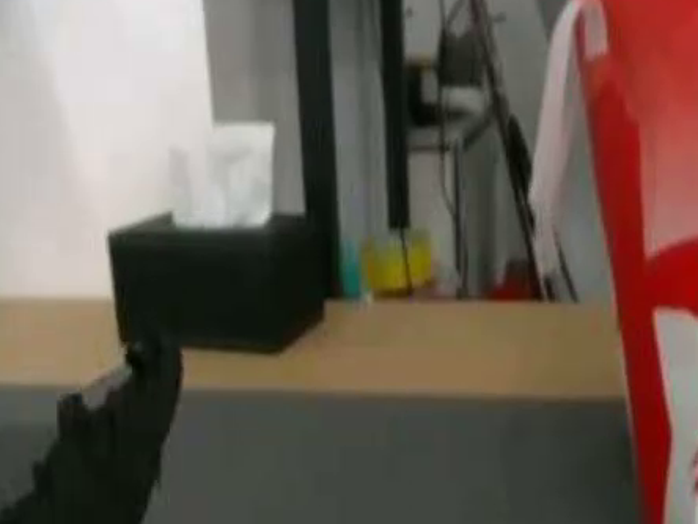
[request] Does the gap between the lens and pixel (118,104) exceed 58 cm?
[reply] yes
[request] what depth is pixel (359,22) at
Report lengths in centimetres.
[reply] Looks like 138.5 cm.
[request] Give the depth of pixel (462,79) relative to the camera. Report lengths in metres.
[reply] Estimated at 2.597 m.
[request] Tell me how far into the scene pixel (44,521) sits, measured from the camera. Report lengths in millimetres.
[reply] 87 mm.
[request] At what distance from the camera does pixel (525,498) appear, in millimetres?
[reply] Pixel (525,498) sits about 517 mm away.
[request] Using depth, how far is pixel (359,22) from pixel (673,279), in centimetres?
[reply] Somewhere around 108.9 cm.
